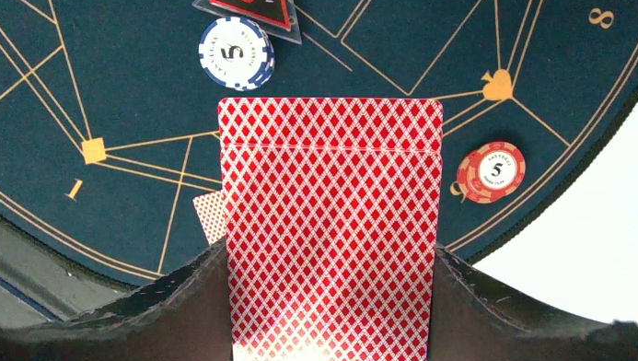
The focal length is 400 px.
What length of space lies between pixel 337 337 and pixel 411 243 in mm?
37

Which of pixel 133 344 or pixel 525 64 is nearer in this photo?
pixel 133 344

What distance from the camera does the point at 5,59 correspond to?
0.271m

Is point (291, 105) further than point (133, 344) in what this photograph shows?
Yes

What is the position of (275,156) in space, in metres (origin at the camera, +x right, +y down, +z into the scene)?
(-0.012, -0.007, 0.113)

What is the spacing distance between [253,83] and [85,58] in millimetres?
119

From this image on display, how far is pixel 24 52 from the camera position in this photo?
27.1cm

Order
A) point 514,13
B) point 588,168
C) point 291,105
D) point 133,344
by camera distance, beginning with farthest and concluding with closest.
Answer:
point 588,168
point 514,13
point 291,105
point 133,344

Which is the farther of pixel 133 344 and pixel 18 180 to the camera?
pixel 18 180

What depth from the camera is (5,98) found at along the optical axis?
0.277 m

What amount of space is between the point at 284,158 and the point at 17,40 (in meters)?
0.261

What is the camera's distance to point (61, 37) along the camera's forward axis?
268 millimetres

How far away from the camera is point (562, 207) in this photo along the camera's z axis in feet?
0.968

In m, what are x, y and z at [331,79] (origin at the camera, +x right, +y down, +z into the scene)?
(0.009, -0.069, 0.274)

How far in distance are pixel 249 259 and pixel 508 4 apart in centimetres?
25.0

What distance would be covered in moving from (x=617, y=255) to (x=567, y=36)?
0.176 meters

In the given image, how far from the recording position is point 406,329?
11.5cm

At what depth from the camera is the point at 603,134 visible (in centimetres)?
28.1

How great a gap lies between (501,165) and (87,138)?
29.2 centimetres

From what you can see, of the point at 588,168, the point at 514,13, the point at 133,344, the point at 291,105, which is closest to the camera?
the point at 133,344

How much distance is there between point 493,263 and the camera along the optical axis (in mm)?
305

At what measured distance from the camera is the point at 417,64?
272mm

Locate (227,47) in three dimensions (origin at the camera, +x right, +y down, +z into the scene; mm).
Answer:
(-54, -78, 238)
